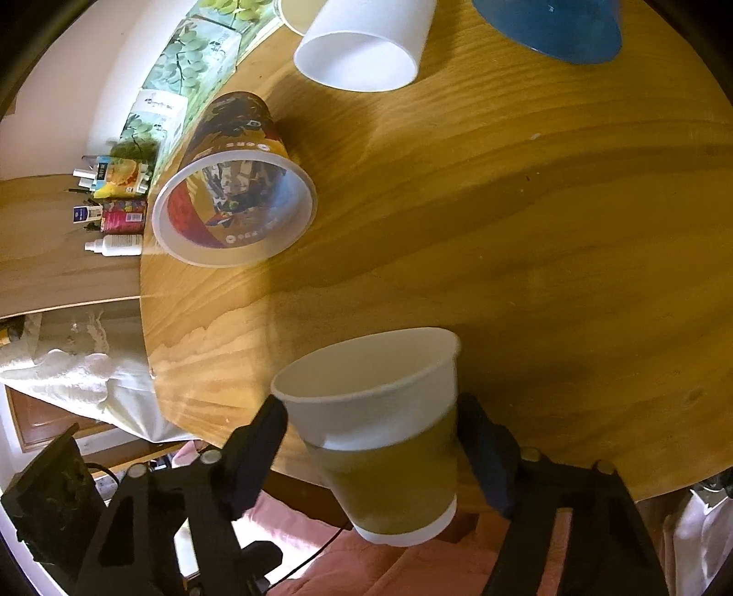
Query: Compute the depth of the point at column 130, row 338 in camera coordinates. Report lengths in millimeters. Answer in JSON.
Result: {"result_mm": 471}
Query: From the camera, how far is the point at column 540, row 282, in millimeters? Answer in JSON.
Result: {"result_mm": 100}
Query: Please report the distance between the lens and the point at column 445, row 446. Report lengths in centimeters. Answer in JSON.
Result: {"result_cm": 9.0}
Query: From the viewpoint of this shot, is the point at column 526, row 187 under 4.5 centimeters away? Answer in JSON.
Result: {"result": false}
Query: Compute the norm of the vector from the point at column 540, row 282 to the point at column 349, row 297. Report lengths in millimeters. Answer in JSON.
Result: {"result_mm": 96}
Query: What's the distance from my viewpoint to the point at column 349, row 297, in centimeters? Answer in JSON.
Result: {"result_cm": 15.1}
